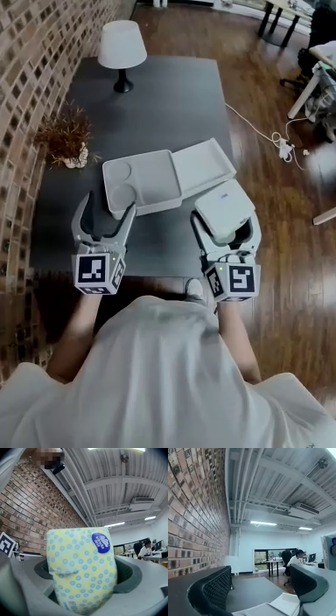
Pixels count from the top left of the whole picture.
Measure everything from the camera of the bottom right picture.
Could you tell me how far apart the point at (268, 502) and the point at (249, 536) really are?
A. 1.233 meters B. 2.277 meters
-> B. 2.277 meters
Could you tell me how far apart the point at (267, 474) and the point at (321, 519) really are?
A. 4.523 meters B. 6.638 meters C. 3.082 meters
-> A. 4.523 meters
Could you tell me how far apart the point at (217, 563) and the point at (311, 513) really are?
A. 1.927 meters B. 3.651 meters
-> B. 3.651 meters
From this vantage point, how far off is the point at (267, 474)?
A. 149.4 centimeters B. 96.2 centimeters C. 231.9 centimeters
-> A. 149.4 centimeters
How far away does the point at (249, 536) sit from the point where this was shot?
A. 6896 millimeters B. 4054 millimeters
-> B. 4054 millimeters
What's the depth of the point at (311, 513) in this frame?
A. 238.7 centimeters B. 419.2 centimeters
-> A. 238.7 centimeters
